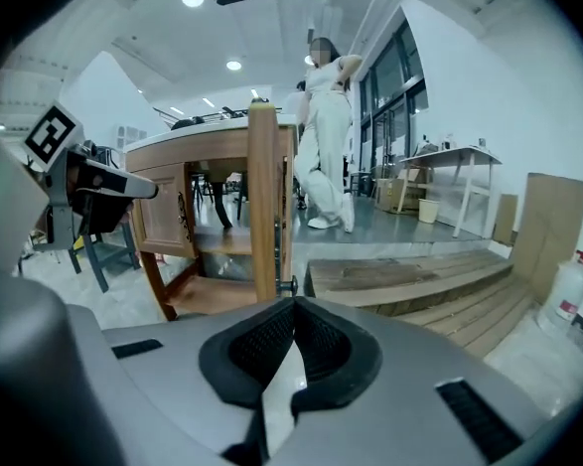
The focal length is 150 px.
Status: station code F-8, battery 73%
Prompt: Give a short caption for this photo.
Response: Gripper's view of a wooden cabinet and steps

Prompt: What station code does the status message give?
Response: The station code is F-8.

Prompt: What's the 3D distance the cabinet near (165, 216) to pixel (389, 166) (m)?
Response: Approx. 4.07 m

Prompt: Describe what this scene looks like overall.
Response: This is a wide-angle view of a bright room with white walls and ceiling lights, seen from low down behind a grey gripper with black jaws. A wooden cabinet with open shelving stands in the middle, next to wooden steps leading up to a raised floor. A person in light clothing stands on the raised area, with a desk against the wall behind them.

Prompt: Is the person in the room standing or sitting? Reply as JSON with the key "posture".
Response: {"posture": "standing"}

